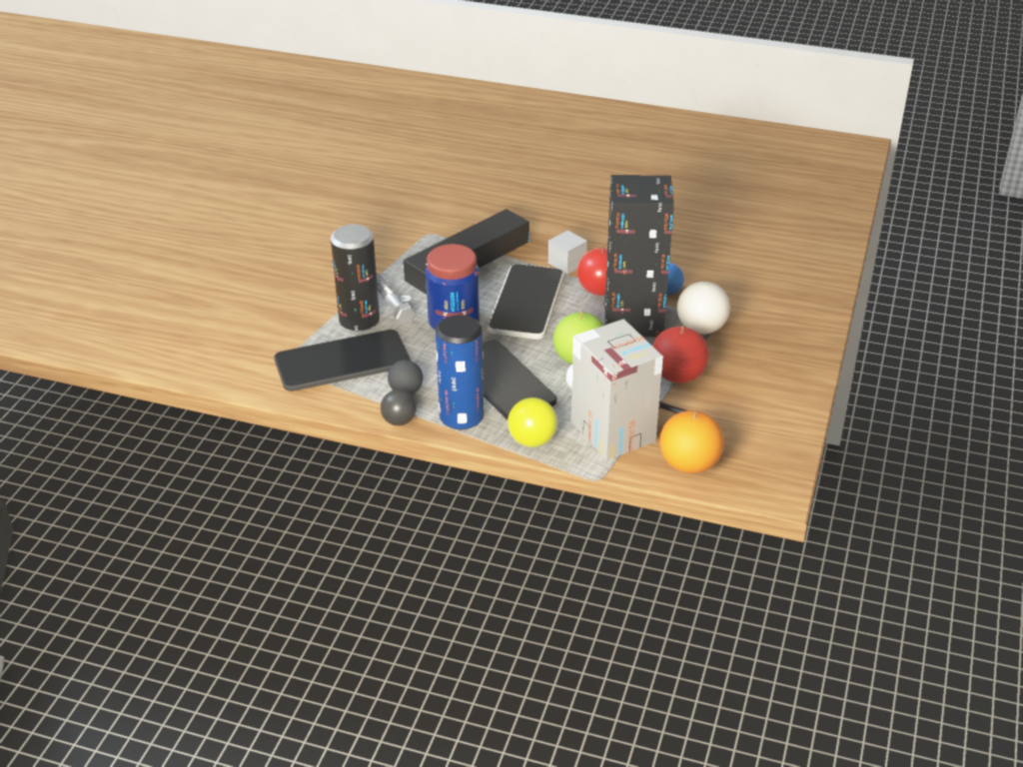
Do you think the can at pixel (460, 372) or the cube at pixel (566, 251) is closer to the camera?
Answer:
can
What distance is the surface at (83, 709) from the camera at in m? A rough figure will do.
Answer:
2.1
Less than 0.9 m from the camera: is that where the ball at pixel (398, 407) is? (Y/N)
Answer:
N
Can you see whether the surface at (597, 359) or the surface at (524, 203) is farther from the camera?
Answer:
surface at (524, 203)
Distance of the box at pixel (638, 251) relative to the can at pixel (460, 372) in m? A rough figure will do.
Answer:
0.3
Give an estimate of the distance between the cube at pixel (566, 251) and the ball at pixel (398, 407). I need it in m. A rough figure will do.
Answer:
0.4
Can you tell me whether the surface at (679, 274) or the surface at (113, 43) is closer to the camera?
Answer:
surface at (679, 274)
